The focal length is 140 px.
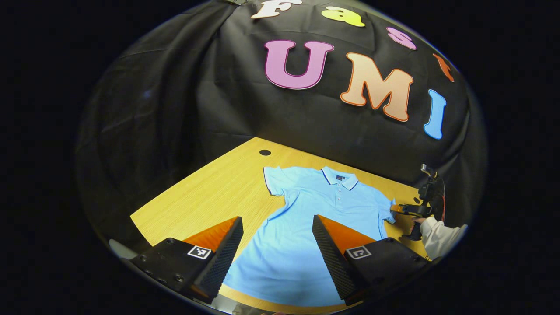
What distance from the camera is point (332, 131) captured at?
1.901ft

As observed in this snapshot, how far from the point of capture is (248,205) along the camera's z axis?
13.80 inches

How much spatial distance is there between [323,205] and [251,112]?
1.920 feet

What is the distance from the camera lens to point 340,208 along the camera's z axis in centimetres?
36.6

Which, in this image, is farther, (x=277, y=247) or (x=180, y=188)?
(x=180, y=188)

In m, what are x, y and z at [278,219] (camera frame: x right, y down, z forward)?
(-0.004, 0.166, 0.321)

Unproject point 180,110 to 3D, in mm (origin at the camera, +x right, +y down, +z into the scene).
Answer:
(-544, -313, 571)

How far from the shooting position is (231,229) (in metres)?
0.11

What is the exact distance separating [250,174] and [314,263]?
14.61 inches

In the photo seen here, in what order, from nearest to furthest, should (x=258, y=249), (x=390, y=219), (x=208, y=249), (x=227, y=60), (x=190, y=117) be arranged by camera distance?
(x=208, y=249) < (x=258, y=249) < (x=390, y=219) < (x=227, y=60) < (x=190, y=117)

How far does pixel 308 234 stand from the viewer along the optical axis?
0.939ft

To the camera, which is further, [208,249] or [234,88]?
[234,88]

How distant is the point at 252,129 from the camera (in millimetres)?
713

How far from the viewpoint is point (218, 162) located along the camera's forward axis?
50.6cm

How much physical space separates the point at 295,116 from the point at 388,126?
0.43 m

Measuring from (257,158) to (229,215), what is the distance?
1.023ft

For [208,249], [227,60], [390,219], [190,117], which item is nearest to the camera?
[208,249]

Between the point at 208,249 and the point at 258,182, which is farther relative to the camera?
the point at 258,182

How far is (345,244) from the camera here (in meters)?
0.08

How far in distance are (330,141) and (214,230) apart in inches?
23.88

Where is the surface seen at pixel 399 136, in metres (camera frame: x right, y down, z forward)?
(0.536, -0.125, 0.452)

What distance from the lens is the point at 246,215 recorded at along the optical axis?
1.050ft

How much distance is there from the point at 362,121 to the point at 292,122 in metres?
0.32
